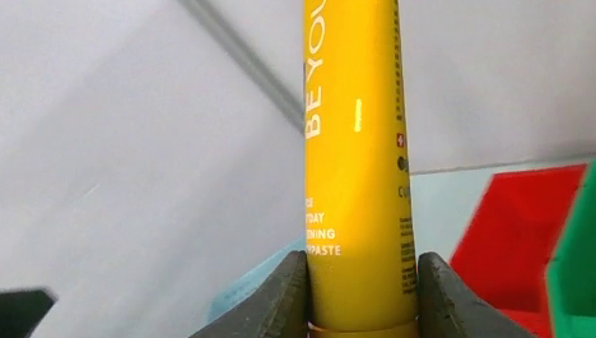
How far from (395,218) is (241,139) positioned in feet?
2.775

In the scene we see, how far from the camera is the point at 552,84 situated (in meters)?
0.615

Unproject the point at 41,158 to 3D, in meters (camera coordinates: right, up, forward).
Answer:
(-0.347, 0.012, 0.796)

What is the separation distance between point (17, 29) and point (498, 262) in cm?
69.6

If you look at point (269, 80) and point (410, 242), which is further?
point (269, 80)

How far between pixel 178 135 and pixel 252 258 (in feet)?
0.773

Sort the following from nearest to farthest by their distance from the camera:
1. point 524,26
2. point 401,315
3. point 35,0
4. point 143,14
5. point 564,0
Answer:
point 401,315, point 564,0, point 524,26, point 35,0, point 143,14

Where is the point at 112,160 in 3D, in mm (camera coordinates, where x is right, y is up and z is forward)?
(-269, 12, 844)

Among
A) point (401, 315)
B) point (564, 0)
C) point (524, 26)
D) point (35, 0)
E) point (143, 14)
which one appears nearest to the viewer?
point (401, 315)

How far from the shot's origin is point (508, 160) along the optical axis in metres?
0.754

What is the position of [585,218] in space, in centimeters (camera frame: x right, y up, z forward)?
(26.7, -4.6, 47.9)

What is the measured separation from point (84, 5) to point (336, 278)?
0.831 metres

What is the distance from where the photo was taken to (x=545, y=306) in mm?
456

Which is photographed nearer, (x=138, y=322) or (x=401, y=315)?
(x=401, y=315)

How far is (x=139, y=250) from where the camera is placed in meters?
0.848

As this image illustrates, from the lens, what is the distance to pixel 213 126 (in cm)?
93.1

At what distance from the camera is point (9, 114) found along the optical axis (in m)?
0.781

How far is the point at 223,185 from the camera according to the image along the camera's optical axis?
0.930 m

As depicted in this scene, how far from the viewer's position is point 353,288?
0.119 metres

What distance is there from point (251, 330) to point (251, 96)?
89.8cm

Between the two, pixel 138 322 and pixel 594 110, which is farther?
pixel 138 322

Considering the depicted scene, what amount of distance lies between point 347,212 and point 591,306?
45.0cm

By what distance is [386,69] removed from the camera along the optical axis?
12.4 cm
